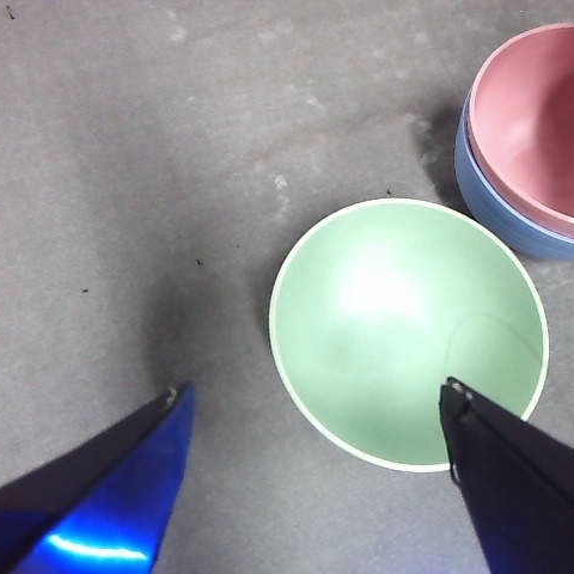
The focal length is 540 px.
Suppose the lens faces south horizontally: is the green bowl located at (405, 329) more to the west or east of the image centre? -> West
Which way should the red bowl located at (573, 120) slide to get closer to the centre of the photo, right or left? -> Left
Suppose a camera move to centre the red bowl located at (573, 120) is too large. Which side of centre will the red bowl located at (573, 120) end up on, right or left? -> Left
